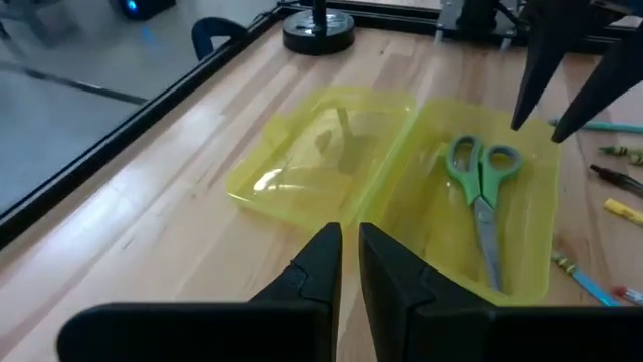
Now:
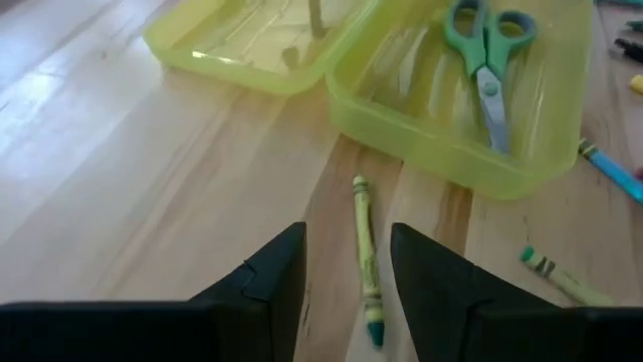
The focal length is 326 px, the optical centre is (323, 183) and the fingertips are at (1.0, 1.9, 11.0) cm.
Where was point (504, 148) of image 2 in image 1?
[498, 272]
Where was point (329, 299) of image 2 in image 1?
out of view
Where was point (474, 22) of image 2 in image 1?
[470, 157]
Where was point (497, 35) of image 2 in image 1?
[489, 168]
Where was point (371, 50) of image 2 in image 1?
[391, 187]
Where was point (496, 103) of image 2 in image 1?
[491, 229]
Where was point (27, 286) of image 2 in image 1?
out of view
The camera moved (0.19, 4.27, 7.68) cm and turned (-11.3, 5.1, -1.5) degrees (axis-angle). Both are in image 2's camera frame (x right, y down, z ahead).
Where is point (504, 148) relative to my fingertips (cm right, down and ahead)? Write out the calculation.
In image 1: (498, 272)
Lens distortion: small
Corrected for the turn = (498, 272) rotated by (11.3, -5.1, 1.5) degrees = (456, 207)
Parallax in y = 207 - 148 = 59 px
Pixels from centre = 207 - 183 = 24 px
Depth = (focal length * move down - pixels from centre * move ahead) / parallax = (326 * 4.27 - 24 * 7.68) / 59 = (1392.02 - 184.32) / 59 = 1207.7 / 59 = 20.5 cm
Right of the camera = (x - centre x) * depth / focal length = (504 - 323) * 20.5 / 326 = 11.4 cm
Down from the camera = (y - centre y) * depth / focal length = (148 - 183) * 20.5 / 326 = -2.2 cm
From the fingertips = (right, down, depth) - fingertips = (11.4, -2.2, 20.5) - (1.0, 1.9, 11.0) = (10.4, -4.1, 9.5) cm
Would the fingertips close on that exact spot? no
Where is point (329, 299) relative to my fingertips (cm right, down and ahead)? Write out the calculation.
In image 1: out of view, so can't triangulate
Depth by eye ~ 15.8 cm
Right of the camera = (x - centre x) * depth / focal length = (329 - 323) * 15.8 / 326 = 0.3 cm
Down from the camera = (y - centre y) * depth / focal length = (299 - 183) * 15.8 / 326 = 5.6 cm
From the fingertips = (right, down, depth) - fingertips = (0.3, 5.6, 15.8) - (1.0, 1.9, 11.0) = (-0.7, 3.7, 4.8) cm
Would the fingertips close on that exact spot? no
